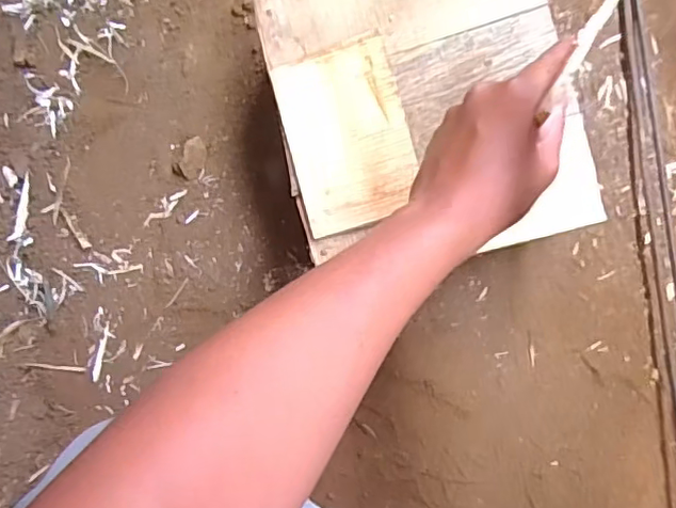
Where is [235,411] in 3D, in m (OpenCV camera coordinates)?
(-0.040, 0.061, 0.226)

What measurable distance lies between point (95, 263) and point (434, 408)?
0.399 m

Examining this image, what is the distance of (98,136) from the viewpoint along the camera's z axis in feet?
2.226

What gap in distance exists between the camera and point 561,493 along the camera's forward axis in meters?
0.589

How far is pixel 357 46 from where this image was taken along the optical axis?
1.738 ft

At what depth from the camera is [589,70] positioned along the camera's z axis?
68.3 cm

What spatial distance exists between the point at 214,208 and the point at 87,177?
158 millimetres

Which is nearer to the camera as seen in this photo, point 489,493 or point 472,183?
point 472,183

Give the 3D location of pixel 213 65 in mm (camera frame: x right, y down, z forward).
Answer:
(-136, -198, 663)

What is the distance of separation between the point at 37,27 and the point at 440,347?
570 millimetres

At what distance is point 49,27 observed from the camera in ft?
2.260

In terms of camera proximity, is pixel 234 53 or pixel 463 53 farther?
pixel 234 53

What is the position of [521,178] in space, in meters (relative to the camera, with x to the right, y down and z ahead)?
(0.105, -0.041, 0.379)

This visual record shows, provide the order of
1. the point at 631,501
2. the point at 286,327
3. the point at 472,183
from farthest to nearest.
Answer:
the point at 631,501 → the point at 472,183 → the point at 286,327

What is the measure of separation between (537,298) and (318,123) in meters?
0.279

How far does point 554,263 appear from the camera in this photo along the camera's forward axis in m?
0.631

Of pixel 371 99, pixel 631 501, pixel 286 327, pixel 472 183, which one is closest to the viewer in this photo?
pixel 286 327

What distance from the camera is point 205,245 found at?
2.126 ft

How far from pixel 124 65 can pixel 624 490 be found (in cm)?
69.2

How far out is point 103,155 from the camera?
26.59 inches

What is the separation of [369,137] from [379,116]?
0.69 inches

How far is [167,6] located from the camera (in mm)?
694

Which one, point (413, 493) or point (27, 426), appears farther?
point (27, 426)
